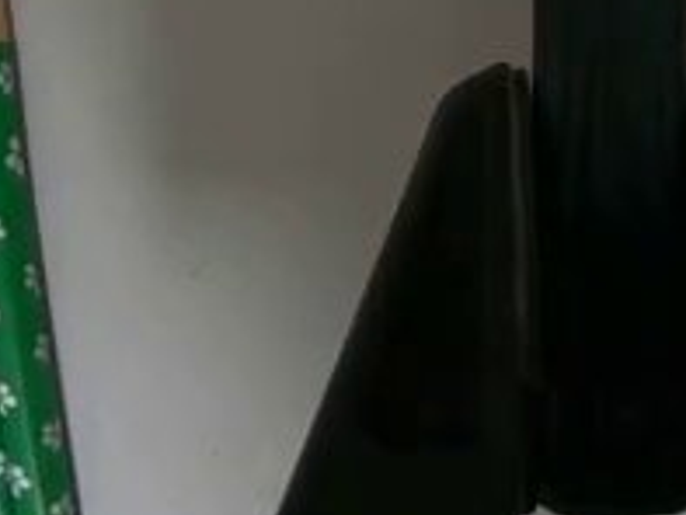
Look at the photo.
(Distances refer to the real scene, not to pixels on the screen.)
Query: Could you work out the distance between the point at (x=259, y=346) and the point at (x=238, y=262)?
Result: 0.5 inches
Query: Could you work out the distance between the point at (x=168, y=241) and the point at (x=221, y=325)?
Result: 0.6 inches
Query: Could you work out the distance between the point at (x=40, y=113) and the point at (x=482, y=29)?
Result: 2.6 inches
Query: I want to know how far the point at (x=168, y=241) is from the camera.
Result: 6.8 inches
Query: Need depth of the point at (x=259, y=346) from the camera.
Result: 6.8 inches
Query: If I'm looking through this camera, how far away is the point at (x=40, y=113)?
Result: 6.7 inches
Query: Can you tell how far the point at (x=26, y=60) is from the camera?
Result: 6.7 inches
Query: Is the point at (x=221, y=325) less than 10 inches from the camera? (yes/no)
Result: Yes
